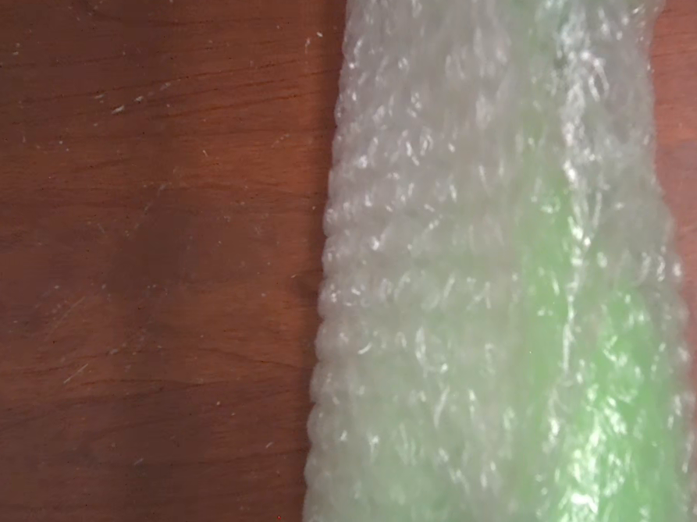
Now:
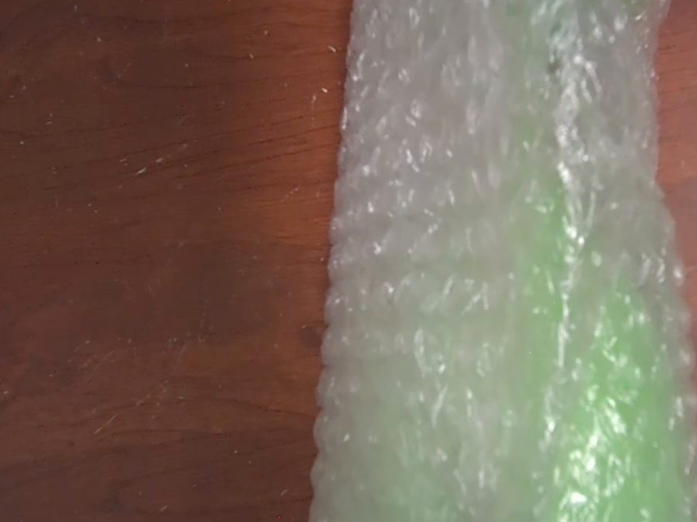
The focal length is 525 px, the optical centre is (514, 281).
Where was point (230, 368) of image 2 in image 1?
[213, 317]
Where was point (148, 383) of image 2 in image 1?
[124, 331]
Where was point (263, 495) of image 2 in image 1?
[246, 447]
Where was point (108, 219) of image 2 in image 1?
[82, 159]
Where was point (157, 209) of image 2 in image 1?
[136, 150]
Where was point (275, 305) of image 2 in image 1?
[263, 253]
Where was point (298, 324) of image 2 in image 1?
[287, 274]
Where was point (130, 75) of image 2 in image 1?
[108, 7]
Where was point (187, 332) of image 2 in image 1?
[167, 279]
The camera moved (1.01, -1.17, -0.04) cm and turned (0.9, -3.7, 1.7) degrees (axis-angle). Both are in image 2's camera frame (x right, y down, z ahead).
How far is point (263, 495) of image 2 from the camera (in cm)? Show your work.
Same point in image 1: (246, 447)
Lens distortion: small, but non-square pixels can throw off triangulation
Depth: about 18.1 cm
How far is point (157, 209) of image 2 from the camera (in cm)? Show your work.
Same point in image 1: (136, 150)
Lens distortion: small, but non-square pixels can throw off triangulation
Depth: about 19.6 cm
